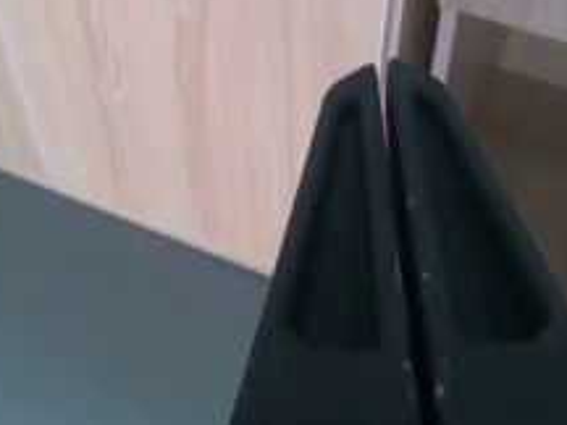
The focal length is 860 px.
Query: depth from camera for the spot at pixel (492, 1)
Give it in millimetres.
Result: 681 mm
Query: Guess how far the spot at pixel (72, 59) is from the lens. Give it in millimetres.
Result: 923 mm
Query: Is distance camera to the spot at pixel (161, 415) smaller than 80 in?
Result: yes
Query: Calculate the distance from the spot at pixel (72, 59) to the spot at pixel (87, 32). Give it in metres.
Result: 0.056 m
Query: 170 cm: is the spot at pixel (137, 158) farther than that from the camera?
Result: no
